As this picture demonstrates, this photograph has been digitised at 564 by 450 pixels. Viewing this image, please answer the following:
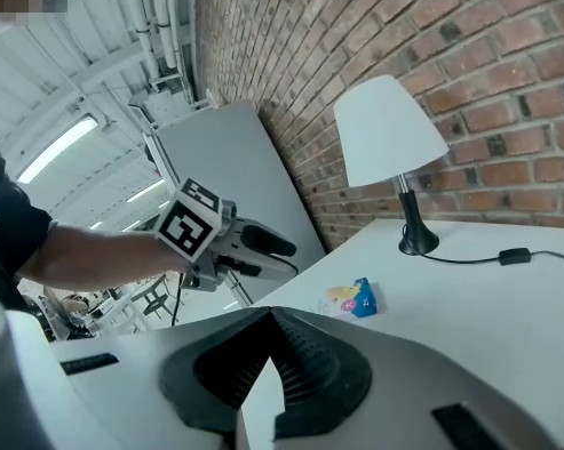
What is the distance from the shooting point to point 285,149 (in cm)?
89.4

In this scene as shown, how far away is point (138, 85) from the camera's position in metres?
1.321

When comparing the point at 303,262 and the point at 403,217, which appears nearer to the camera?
the point at 403,217

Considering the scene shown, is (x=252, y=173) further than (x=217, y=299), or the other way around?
(x=217, y=299)

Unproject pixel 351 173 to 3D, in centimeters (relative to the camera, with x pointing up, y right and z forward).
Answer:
(10.7, 14.5, 33.7)

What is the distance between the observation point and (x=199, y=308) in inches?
85.86

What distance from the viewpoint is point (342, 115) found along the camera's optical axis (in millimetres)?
295

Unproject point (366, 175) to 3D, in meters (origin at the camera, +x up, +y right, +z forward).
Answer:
(0.090, 0.154, 0.290)

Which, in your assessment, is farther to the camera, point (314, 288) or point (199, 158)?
point (199, 158)

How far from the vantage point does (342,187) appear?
68.2cm

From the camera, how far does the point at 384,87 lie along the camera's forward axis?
22.3 centimetres

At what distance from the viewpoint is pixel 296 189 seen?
3.358 ft

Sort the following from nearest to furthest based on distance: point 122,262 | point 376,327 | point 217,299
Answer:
point 122,262 < point 376,327 < point 217,299

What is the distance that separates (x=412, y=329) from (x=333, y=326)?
0.775 feet

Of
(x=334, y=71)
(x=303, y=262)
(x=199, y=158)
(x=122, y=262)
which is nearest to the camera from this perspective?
(x=122, y=262)

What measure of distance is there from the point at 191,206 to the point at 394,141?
1.004ft

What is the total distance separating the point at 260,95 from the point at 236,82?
1.004 ft

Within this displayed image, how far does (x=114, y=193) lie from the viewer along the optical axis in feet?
9.906

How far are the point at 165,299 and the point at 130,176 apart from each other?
2.866m

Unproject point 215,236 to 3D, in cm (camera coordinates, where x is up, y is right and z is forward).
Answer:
(-1.5, -8.0, 19.9)

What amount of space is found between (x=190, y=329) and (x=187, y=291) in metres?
3.686

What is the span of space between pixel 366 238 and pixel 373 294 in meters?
0.246

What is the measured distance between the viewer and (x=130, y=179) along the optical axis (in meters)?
3.098
